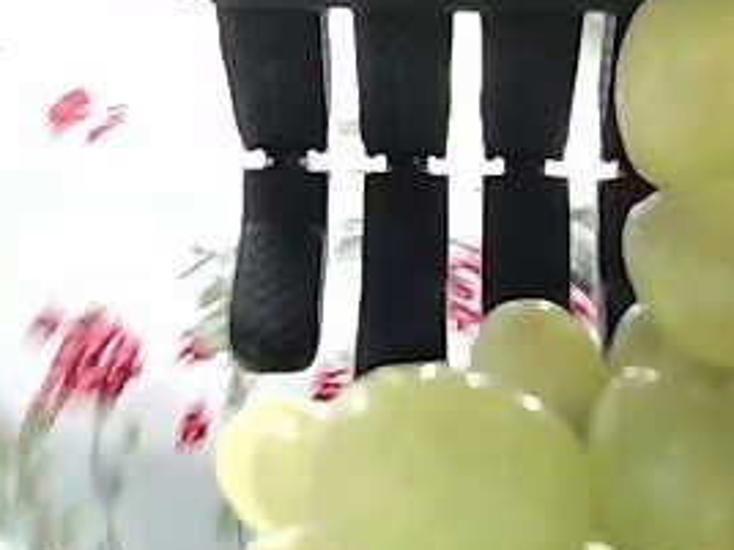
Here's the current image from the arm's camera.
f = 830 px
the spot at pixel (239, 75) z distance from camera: 117 mm.
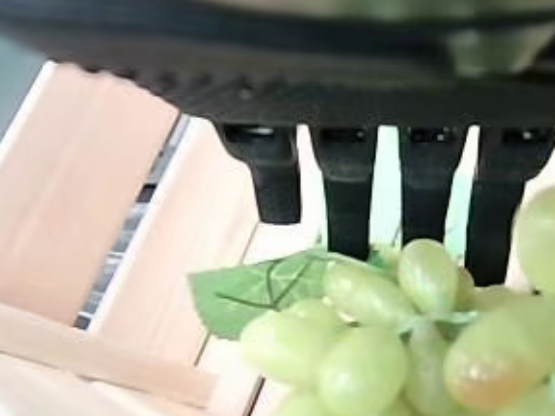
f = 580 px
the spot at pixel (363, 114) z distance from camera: 83 mm.
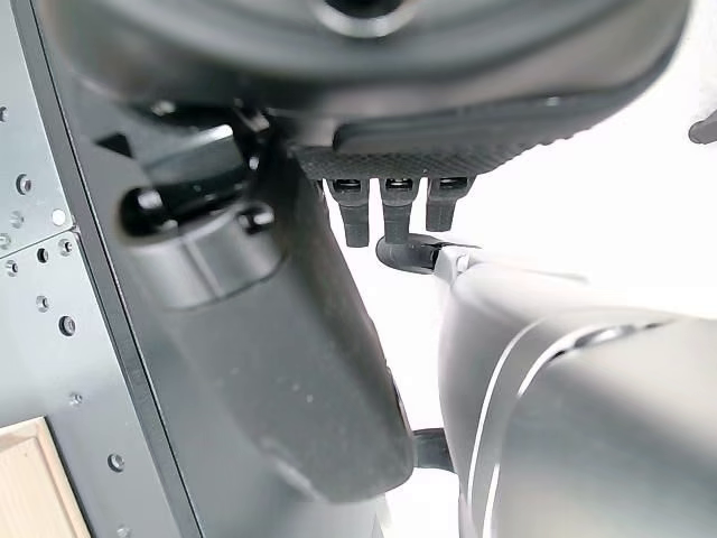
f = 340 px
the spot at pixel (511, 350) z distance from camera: 83 mm.
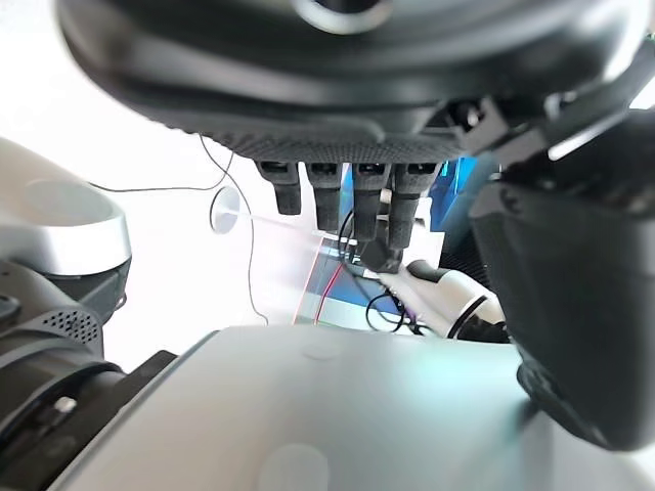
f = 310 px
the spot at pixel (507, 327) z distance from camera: 98 mm.
